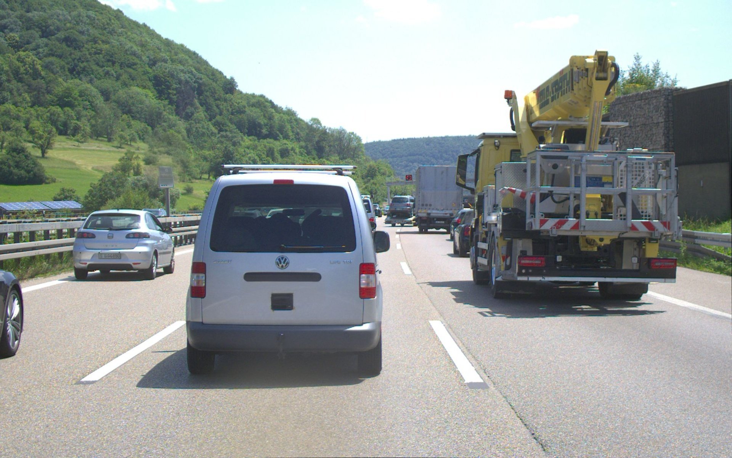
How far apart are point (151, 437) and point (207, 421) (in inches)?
25.6

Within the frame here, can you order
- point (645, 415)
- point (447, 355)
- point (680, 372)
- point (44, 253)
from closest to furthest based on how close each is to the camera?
point (645, 415)
point (680, 372)
point (447, 355)
point (44, 253)

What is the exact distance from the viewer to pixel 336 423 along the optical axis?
30.1 feet

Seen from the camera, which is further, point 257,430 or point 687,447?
point 257,430

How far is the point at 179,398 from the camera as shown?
10341mm

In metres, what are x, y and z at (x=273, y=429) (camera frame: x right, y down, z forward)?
(-0.62, 1.40, 8.97)

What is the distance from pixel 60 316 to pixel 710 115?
35370 millimetres

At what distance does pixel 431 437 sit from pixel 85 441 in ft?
7.45

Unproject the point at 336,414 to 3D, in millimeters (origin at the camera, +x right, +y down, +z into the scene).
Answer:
(-200, 1381, 9541)

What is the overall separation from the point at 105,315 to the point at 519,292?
21.8 feet

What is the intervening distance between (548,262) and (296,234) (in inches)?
317

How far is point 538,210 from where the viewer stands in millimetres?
20839

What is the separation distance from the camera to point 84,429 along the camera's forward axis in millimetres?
8949

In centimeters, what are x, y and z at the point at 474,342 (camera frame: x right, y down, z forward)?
(126, 133, 1474)

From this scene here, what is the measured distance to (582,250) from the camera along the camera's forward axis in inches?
809

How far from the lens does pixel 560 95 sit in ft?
72.0

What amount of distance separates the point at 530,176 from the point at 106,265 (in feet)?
31.1

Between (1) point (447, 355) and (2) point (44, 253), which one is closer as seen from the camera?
(1) point (447, 355)

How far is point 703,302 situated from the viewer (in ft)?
67.4

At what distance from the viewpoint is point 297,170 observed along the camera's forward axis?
38.7ft

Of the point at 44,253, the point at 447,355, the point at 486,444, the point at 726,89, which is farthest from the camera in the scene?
the point at 726,89

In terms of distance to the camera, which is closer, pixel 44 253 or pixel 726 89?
pixel 44 253

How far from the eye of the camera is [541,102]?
2476 centimetres
